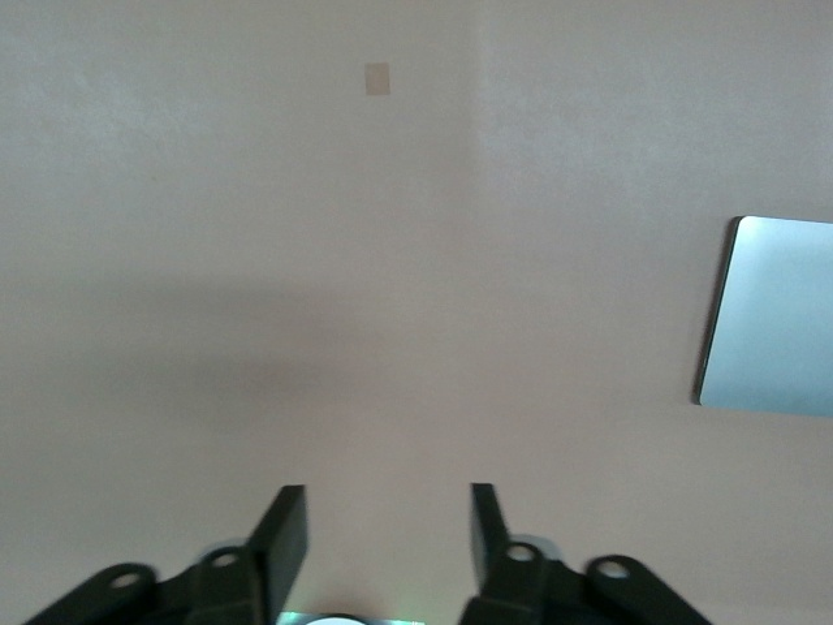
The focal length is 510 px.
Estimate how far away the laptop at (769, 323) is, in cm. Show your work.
Real span ≈ 21.0 cm
Edges: (762, 410), (778, 219)
Span in pixels = √((778 − 762)² + (410 − 219)²) = 192 px
Distance from the camera = focal length × real span ÷ span in pixels = 510 × 21.0 ÷ 192 = 55.8 cm
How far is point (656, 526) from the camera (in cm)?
60.2
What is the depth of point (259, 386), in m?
0.568
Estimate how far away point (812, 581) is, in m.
0.616
